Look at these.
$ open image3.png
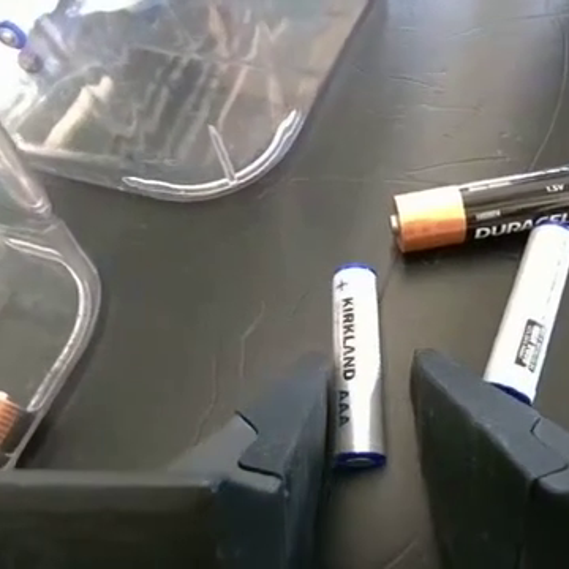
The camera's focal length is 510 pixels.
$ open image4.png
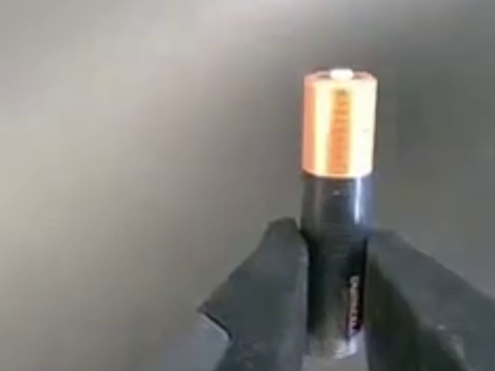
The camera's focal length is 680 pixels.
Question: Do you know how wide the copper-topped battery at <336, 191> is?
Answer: Close to 10 mm.

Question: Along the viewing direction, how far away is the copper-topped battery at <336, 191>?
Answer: About 95 mm.

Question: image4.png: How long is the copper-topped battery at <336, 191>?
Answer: Estimated 42 mm.

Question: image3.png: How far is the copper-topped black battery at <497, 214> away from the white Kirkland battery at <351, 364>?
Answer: 42 mm

